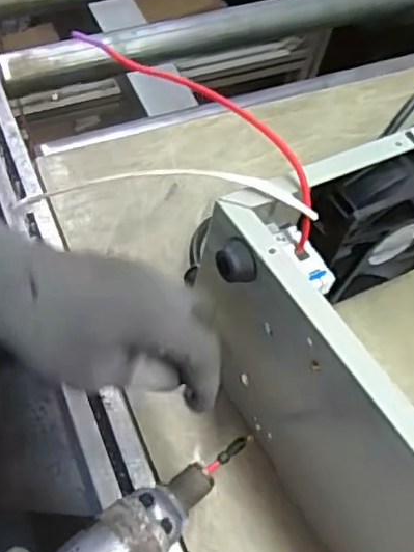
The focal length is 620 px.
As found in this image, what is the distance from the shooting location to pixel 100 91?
1.040 m

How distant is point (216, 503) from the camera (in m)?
0.416

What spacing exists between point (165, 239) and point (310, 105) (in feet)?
0.774

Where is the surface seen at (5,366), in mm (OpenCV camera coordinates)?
(-376, 167, 1111)

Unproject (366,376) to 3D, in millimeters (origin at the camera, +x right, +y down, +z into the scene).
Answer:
(74, 48, 317)

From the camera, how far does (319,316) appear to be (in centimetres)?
33.4

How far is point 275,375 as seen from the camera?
45.2 centimetres

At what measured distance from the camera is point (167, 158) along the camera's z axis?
58.7cm

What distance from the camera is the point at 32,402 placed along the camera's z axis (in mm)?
1181

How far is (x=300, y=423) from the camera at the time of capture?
443 millimetres

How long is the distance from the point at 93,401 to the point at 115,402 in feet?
0.052

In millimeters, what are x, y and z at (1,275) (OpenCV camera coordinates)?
(-102, 0, 295)

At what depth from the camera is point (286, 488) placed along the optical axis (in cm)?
43.1

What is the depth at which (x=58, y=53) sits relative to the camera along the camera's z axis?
2.231 ft
